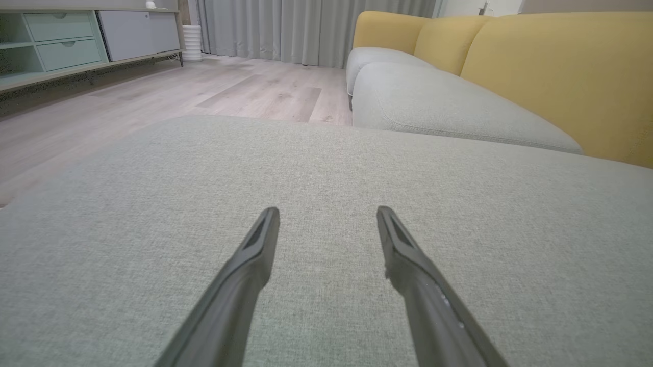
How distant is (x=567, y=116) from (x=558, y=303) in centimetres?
86.4

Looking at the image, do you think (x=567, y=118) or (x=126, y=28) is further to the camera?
(x=126, y=28)

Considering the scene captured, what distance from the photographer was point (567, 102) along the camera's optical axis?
737 mm

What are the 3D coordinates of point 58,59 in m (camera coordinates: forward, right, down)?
(1.353, -1.556, -0.791)

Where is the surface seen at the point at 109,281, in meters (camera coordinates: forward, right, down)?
(0.157, -0.140, 0.057)

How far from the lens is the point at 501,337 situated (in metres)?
0.15

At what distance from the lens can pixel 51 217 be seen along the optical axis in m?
0.20

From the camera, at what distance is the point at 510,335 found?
15.0 cm

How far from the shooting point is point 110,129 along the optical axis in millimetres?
1178

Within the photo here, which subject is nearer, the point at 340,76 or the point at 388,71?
the point at 388,71

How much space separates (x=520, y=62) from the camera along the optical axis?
975 mm

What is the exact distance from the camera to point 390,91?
0.81m

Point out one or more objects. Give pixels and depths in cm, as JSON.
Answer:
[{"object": "low cabinet", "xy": [76, 41], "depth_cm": 143.3}]

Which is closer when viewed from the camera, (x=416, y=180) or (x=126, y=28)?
(x=416, y=180)

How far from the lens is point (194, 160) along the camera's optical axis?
0.28 m

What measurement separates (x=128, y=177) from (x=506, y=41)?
1.48 metres

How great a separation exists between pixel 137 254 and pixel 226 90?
2.03m

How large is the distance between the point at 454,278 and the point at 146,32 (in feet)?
8.99
